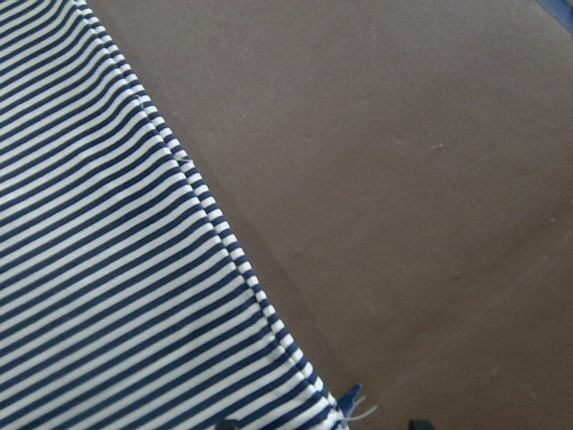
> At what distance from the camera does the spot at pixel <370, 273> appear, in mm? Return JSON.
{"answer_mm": 168}
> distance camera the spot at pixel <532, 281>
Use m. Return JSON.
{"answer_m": 0.163}
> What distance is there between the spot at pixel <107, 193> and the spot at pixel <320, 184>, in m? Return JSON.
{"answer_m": 0.092}
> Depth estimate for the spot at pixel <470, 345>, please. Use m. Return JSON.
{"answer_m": 0.159}
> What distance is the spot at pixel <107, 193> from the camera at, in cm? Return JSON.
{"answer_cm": 17.9}
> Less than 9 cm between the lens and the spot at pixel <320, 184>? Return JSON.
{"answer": false}
